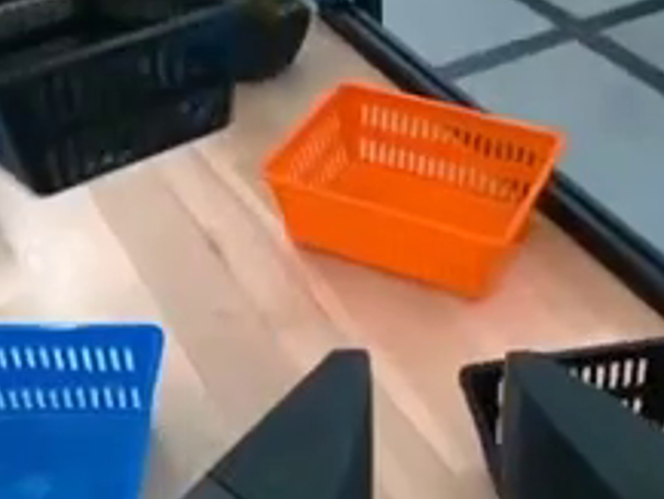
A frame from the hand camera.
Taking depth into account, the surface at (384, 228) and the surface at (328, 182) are 9.8 cm apart.
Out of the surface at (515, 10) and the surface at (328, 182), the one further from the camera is the surface at (515, 10).
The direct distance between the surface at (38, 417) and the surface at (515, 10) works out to 236.7 cm.
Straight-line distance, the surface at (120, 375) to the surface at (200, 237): 14.5 cm.
